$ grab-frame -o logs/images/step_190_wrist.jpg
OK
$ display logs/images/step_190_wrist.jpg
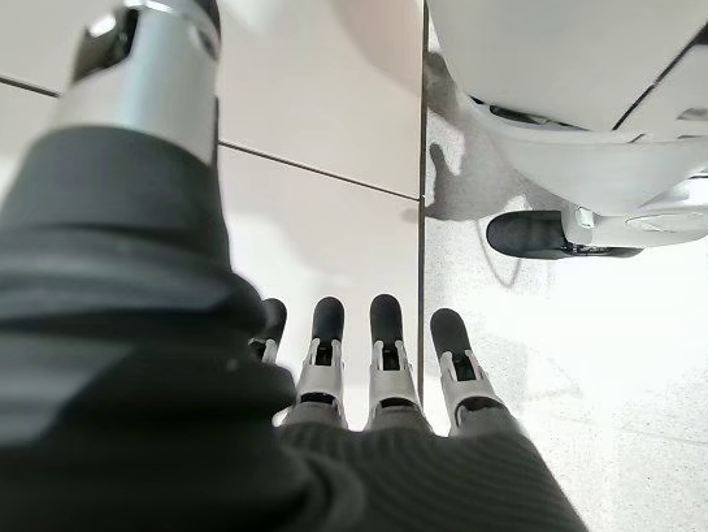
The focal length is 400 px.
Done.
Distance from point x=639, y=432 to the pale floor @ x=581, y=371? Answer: 8.8 cm
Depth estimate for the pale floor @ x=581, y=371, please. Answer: 56.7 cm
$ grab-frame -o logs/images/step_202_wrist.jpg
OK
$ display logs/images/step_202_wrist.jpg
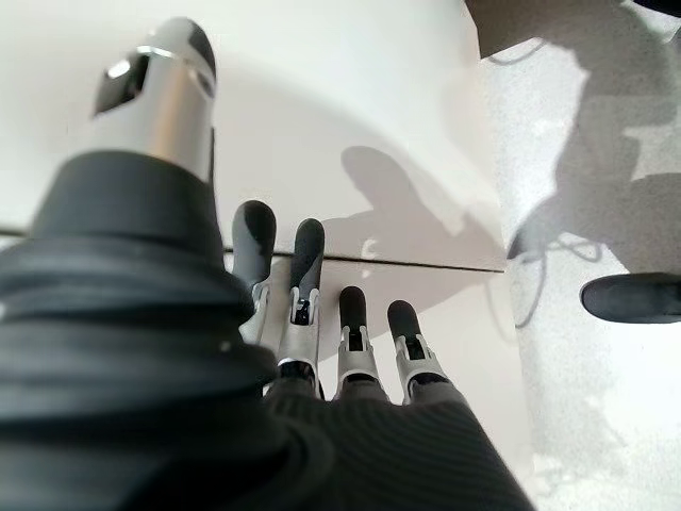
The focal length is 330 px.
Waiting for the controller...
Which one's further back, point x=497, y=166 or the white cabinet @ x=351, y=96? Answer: point x=497, y=166
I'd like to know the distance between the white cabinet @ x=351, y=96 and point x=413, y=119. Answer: 10.1 cm
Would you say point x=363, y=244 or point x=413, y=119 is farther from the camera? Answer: point x=413, y=119
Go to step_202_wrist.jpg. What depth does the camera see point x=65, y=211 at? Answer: 5.3 cm
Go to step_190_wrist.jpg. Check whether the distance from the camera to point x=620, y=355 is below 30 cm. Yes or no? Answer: no
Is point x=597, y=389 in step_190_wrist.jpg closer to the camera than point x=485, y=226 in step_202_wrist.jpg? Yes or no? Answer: no
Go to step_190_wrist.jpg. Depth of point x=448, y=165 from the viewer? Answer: 62.7 cm
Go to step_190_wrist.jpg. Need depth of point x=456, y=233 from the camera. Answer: 62.5 cm
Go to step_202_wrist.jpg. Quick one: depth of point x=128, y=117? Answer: 6.3 cm
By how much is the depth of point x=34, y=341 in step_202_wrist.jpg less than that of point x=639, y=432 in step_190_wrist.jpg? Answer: 49.8 cm
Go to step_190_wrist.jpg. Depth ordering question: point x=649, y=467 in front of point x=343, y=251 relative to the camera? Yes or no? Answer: no
